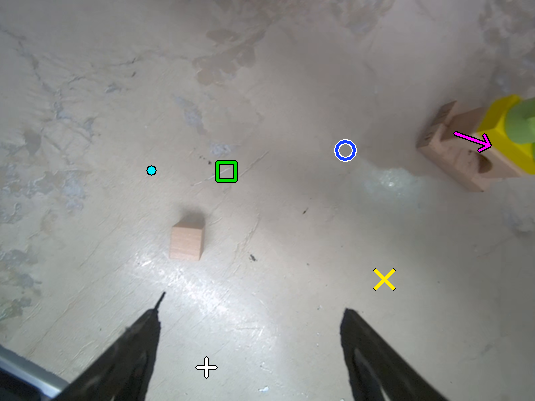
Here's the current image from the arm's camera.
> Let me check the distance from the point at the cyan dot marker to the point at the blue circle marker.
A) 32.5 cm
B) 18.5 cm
B
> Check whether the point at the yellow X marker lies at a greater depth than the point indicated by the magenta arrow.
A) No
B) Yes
B
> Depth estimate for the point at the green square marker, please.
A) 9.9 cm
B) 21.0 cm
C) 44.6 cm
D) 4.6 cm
B
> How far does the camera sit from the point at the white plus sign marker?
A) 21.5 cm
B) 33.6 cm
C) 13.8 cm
A
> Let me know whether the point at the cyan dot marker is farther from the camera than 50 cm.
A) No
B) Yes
A
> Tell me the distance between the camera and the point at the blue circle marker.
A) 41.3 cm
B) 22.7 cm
B
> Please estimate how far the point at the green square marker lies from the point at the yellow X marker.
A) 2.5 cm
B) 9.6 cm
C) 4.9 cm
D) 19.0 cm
D
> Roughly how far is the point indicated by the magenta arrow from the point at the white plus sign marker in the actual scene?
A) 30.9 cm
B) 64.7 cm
A
